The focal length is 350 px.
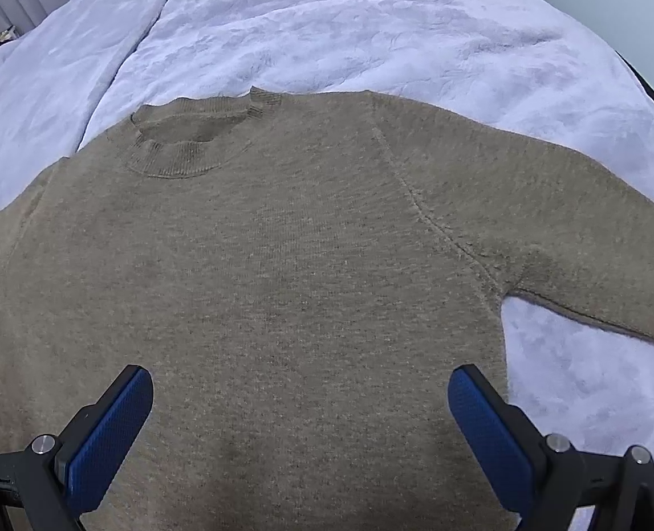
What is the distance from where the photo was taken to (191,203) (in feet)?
0.773

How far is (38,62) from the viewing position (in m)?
0.455

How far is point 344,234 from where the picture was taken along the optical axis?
214 mm

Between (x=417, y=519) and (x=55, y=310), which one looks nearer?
(x=417, y=519)

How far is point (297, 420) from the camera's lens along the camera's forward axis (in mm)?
166

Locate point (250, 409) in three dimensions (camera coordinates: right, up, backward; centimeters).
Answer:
(-3.9, -7.6, -17.0)

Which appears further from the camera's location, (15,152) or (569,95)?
(15,152)

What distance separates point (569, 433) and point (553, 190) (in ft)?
0.529

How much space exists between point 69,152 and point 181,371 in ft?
0.994

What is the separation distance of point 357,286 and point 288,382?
0.213 ft

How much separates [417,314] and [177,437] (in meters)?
0.149

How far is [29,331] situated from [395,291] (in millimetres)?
273

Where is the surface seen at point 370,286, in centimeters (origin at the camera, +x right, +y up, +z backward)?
(2.4, -1.2, -19.7)

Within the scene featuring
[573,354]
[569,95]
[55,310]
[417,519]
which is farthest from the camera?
[569,95]

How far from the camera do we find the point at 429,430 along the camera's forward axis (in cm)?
15.6

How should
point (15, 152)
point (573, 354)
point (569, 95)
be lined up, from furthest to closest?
point (15, 152)
point (569, 95)
point (573, 354)

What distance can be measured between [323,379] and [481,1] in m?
0.527

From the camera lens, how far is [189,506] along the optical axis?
0.142m

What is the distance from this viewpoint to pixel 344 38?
31.4 centimetres

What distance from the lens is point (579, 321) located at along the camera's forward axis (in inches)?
6.83

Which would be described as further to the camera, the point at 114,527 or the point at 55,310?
the point at 55,310

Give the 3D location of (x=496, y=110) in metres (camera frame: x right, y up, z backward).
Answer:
(0.152, 0.136, -0.263)

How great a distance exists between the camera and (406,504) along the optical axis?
0.138m
